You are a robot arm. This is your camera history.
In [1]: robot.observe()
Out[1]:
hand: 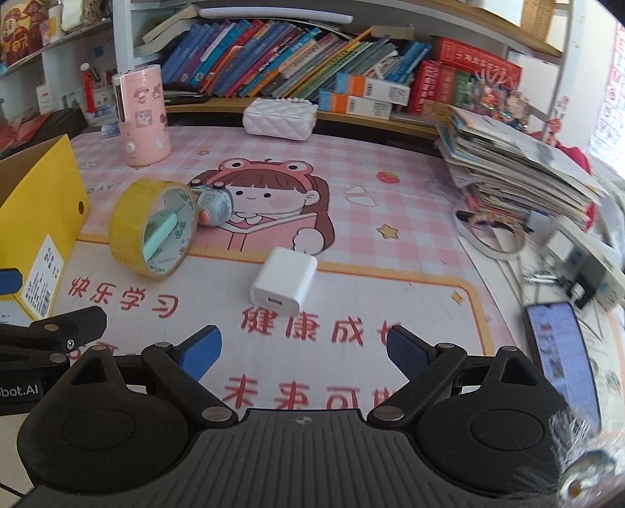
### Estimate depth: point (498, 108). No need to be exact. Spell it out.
Four hundred fifty millimetres

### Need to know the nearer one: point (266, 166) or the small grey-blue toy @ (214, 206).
The small grey-blue toy @ (214, 206)

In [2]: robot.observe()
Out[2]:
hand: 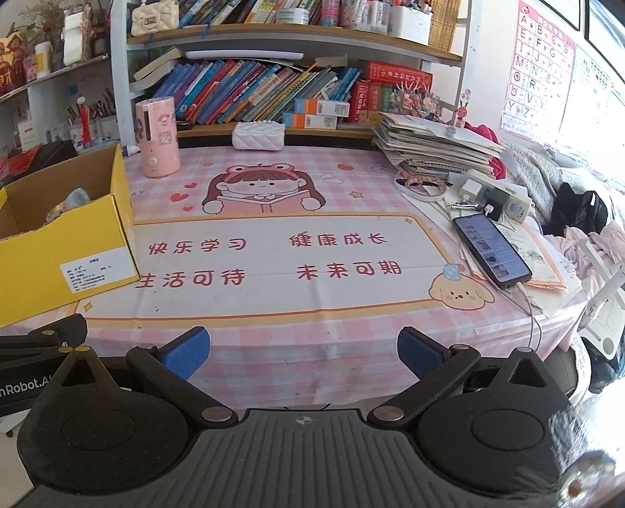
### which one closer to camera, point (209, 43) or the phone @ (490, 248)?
The phone @ (490, 248)

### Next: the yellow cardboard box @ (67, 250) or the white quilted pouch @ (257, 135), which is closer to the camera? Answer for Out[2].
The yellow cardboard box

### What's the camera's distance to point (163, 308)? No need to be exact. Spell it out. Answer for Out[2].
Two hundred ninety-one millimetres

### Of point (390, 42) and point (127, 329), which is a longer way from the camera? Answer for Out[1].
Point (390, 42)

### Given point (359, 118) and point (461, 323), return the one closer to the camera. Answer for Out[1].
Point (461, 323)

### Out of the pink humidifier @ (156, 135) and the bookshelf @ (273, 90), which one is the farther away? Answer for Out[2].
The bookshelf

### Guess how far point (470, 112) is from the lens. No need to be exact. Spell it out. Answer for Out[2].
Nine hundred sixty-one millimetres

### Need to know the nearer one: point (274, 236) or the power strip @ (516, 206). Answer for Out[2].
Point (274, 236)

